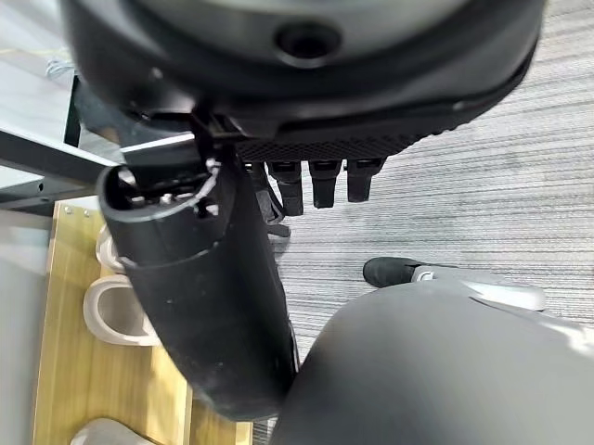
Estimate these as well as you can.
camera-to-pixel (83, 45) distance (cm): 4.3
closest between pixel (549, 328) and pixel (260, 282): pixel (260, 282)
camera distance pixel (83, 264) minus pixel (91, 167) (cm): 18.2
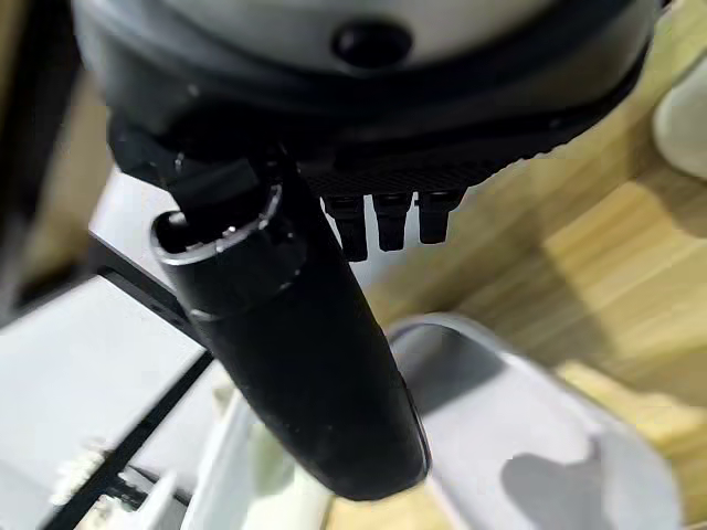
camera-to-pixel (460, 427) distance (cm): 25.7
closest between pixel (460, 192) and pixel (607, 327): pixel (460, 192)
camera distance pixel (656, 394) minus pixel (340, 366) (cm): 10.9
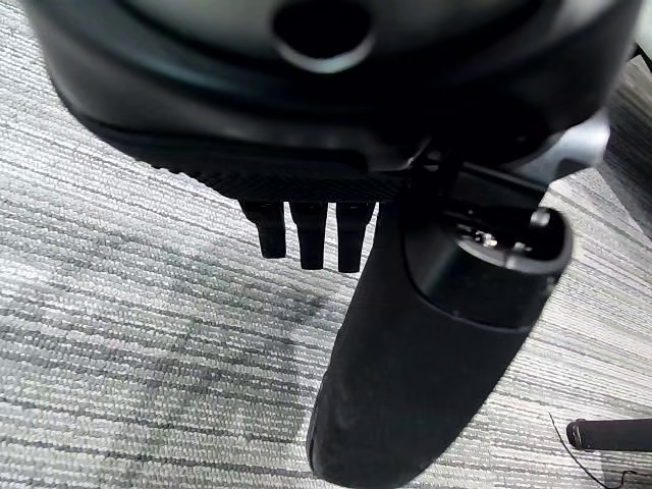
camera-to-pixel (94, 222) distance (cm): 20.3
closest between pixel (412, 466) and pixel (420, 147): pixel (420, 147)
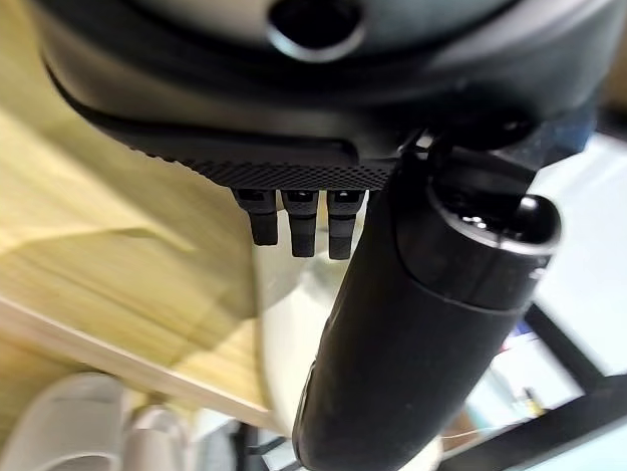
camera-to-pixel (155, 360) distance (cm): 15.0
closest between pixel (309, 446) and pixel (152, 368): pixel (309, 446)
